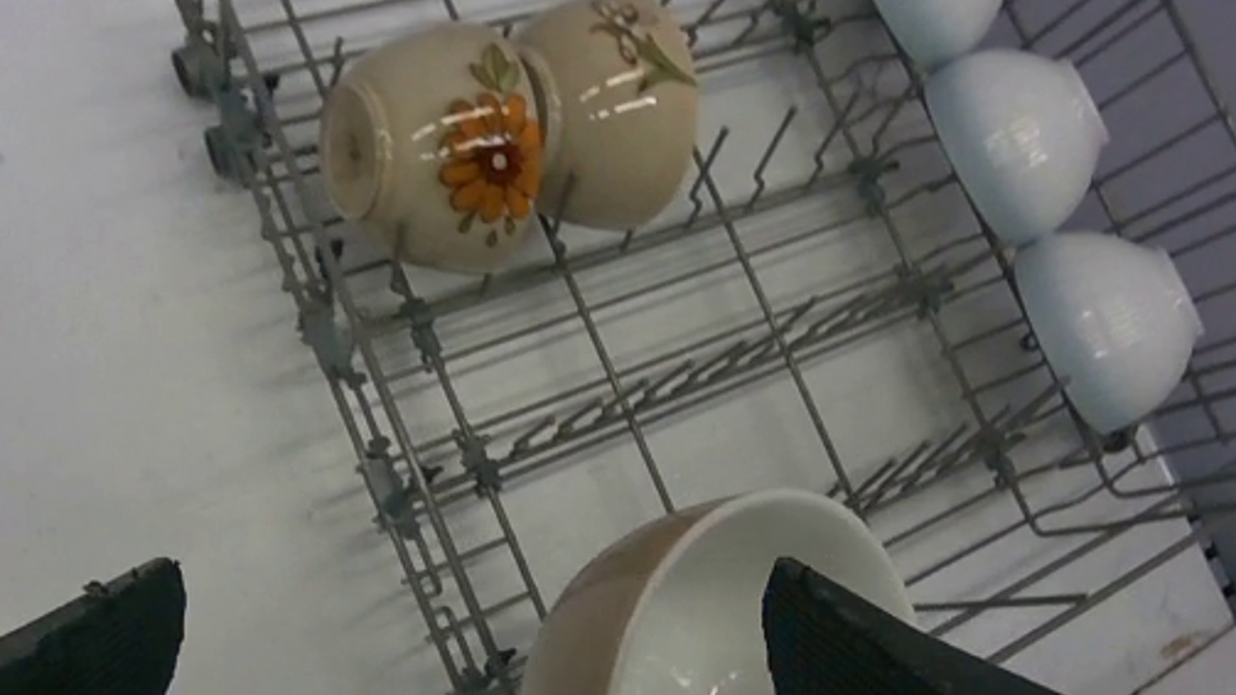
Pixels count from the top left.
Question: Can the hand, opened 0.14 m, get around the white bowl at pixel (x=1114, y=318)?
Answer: yes

